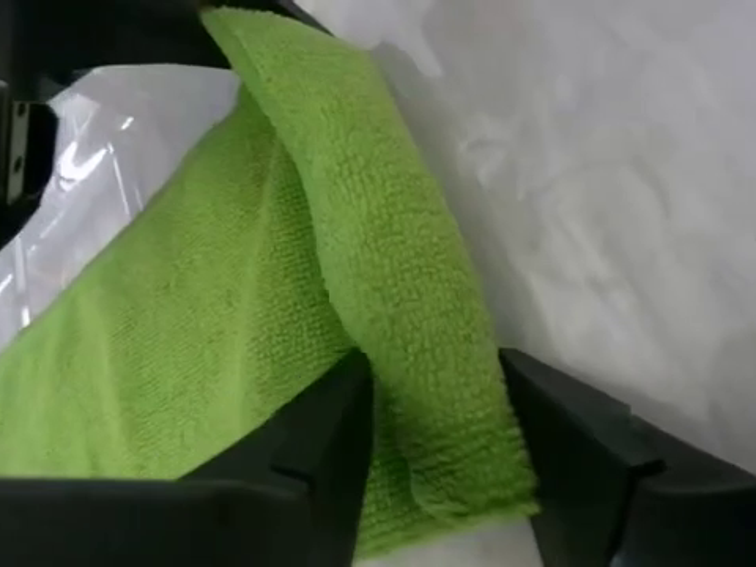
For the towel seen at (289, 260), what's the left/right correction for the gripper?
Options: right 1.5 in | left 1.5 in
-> left 1.5 in
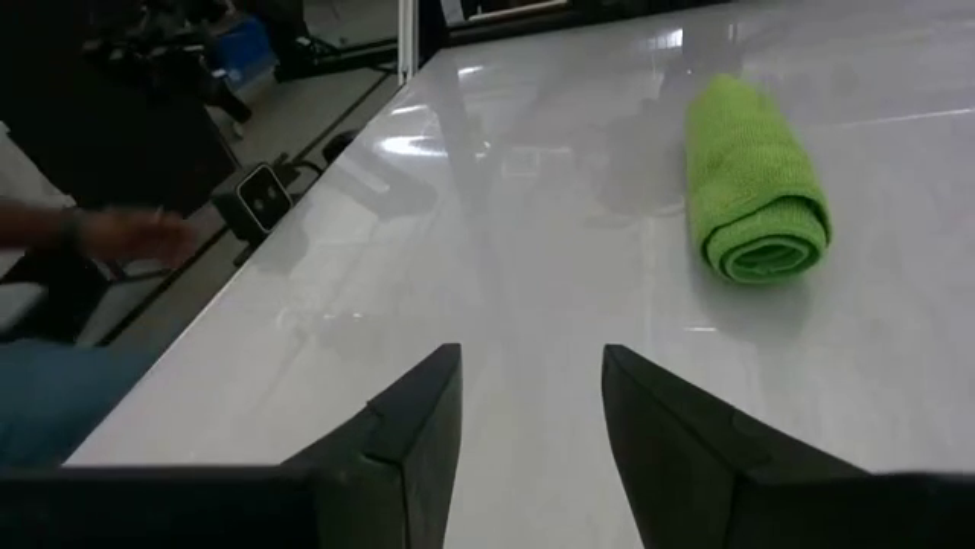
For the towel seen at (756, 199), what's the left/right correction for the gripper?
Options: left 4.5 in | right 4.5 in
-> right 4.5 in
